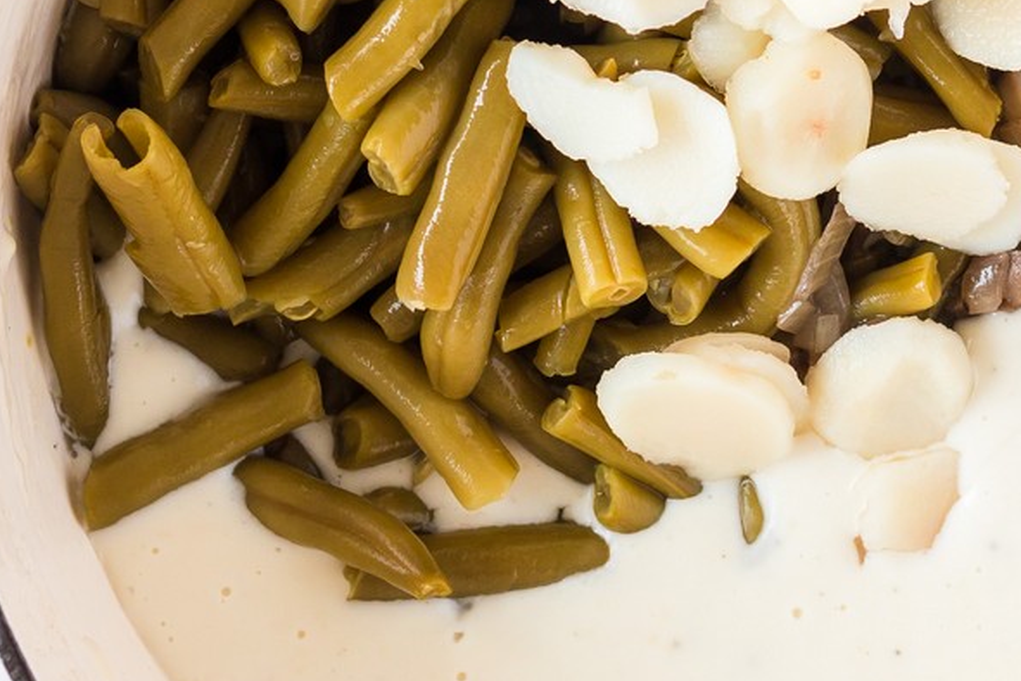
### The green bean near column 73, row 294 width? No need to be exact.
1 cm

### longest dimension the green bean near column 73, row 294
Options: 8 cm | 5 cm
5 cm

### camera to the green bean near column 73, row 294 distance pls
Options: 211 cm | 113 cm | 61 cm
61 cm

